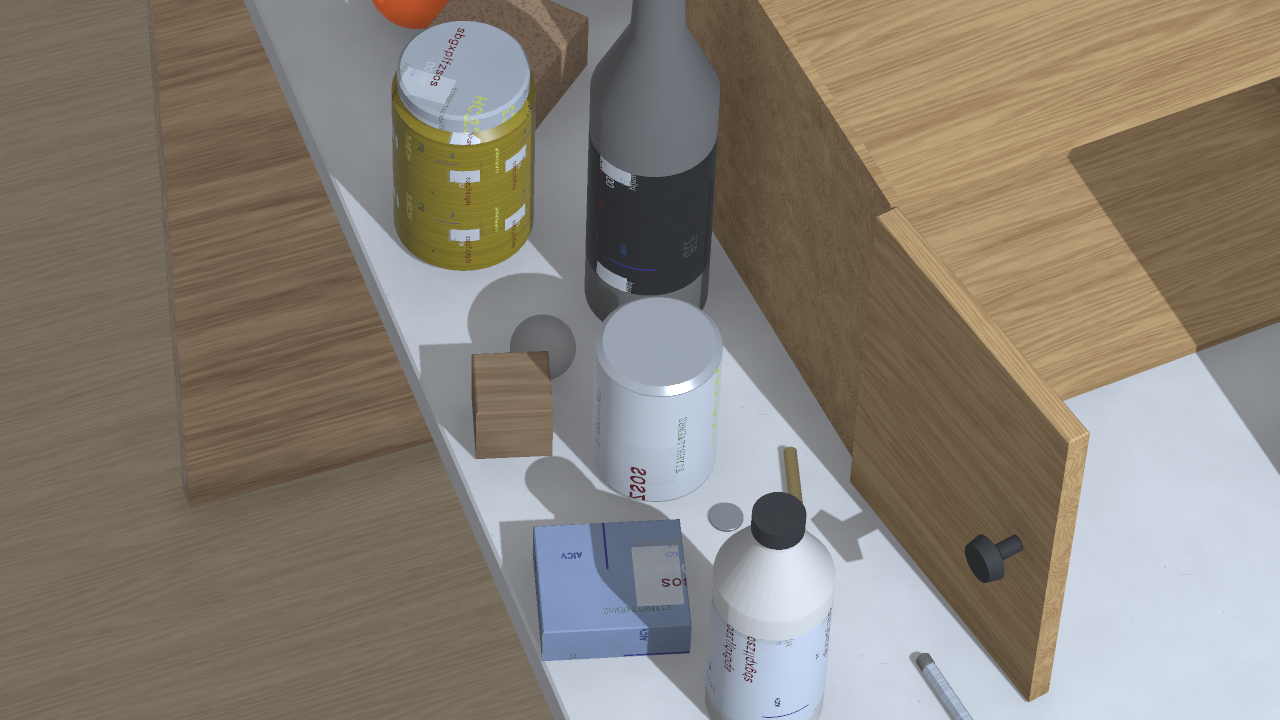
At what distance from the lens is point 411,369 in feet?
9.922

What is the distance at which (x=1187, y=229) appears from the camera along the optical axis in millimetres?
3091

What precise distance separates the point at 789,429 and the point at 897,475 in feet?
0.373

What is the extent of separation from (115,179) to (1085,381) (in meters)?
1.383

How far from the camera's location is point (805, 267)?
294.8cm

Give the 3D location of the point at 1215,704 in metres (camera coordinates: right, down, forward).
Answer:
(0.332, 0.199, 2.878)

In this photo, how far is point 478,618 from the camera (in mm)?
3922

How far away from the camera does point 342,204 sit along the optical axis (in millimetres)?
3096

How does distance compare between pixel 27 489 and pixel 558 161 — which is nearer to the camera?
pixel 558 161

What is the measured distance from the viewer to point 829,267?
290.8 cm

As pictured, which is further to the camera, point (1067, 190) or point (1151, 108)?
point (1067, 190)

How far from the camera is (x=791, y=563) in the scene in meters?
2.743

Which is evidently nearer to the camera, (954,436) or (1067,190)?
(954,436)

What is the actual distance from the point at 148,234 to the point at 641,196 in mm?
1290

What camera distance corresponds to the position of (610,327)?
289.8 cm

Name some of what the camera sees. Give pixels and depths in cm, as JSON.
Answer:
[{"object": "ball", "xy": [546, 339], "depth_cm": 298.3}, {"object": "jar", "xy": [463, 146], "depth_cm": 296.4}]

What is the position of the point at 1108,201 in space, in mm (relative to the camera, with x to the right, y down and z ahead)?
(291, -99, 3104)

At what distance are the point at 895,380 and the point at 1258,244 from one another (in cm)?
34.7
